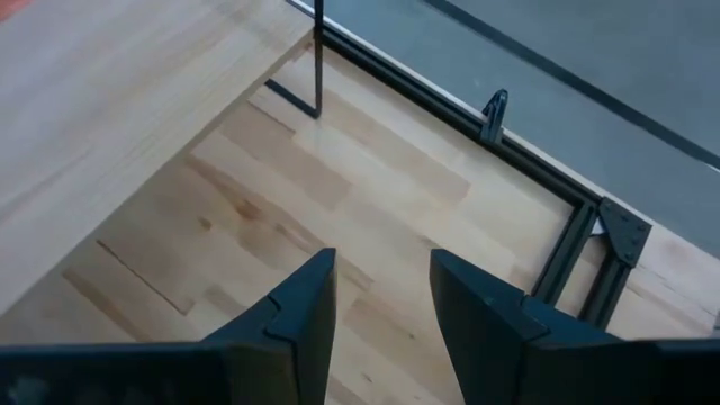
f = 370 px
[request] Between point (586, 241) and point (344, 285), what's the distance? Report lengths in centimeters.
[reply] 29.3 cm
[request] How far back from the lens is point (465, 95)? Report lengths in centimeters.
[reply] 146.3 cm
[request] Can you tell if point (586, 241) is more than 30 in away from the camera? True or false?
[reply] False
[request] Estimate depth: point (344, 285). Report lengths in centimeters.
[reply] 38.8 cm
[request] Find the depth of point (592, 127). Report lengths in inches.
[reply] 57.9 in
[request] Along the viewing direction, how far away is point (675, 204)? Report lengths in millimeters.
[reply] 1377 mm
